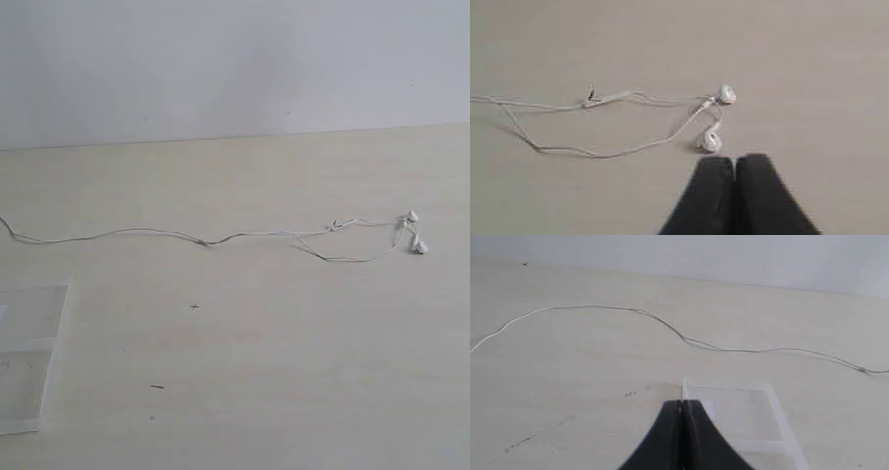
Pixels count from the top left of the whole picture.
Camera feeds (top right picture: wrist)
Q1. from the fingertips, is the earbuds at (712,140) under 58 cm away
A1. yes

